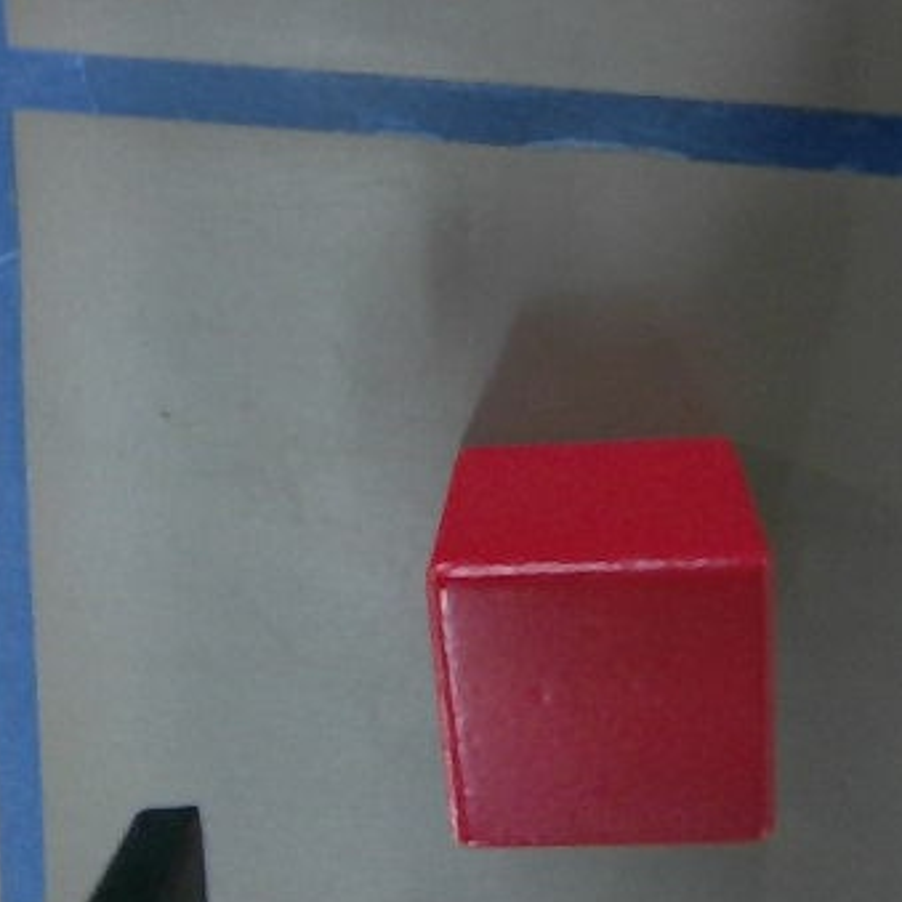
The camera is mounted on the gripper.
Measured sideways from the fingers, the position of the red block at (x=602, y=568) is 0.005 m right.
The camera is separated from the red block at (x=602, y=568) by 0.174 m.
